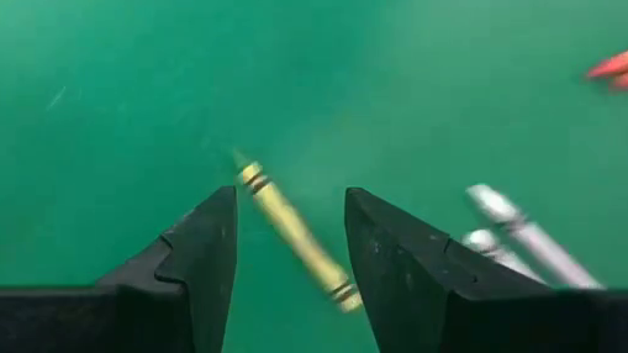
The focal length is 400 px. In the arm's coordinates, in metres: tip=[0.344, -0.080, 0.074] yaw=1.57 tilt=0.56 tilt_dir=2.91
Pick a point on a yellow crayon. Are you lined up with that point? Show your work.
Yellow crayon: pixel (279, 210)
Going straight down, the gripper lands at: (255, 207)
Offset right in the picture ≈ 0.011 m
Offset up in the picture ≈ -0.001 m
Picture right, in the arm's axes = (cos(yaw), sin(yaw)) = (cos(1.57), sin(1.57)) = (0.001, 1.000)
Picture up, in the arm's axes = (-sin(yaw), cos(yaw)) = (-1.000, 0.001)
Move = offset right · picture right + offset up · picture up = 0.011 · (0.001, 1.000) + (-0.001) · (-1.000, 0.001) = (0.001, 0.011) m
New position = tip + move = (0.344, -0.080) + (0.001, 0.011) = (0.345, -0.069) m
Length of the move = √(0.001² + 0.011²) = 0.011 m
Lined up (within 0.02 m)? 0.011 < 0.02, so yes
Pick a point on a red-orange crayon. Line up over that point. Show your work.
Red-orange crayon: pixel (607, 68)
Going straight down, the gripper lands at: (255, 207)
Offset right in the picture ≈ 0.189 m
Offset up in the picture ≈ 0.073 m
Picture right, in the arm's axes = (cos(yaw), sin(yaw)) = (cos(1.57), sin(1.57)) = (0.001, 1.000)
Picture up, in the arm's axes = (-sin(yaw), cos(yaw)) = (-1.000, 0.001)
Move = offset right · picture right + offset up · picture up = 0.189 · (0.001, 1.000) + 0.073 · (-1.000, 0.001) = (-0.073, 0.189) m
New position = tip + move = (0.344, -0.080) + (-0.073, 0.189) = (0.271, 0.109) m
Length of the move = √((-0.073)² + 0.189²) = 0.203 m
Already lined up (within 0.02 m)? 0.203 ≥ 0.02, so no
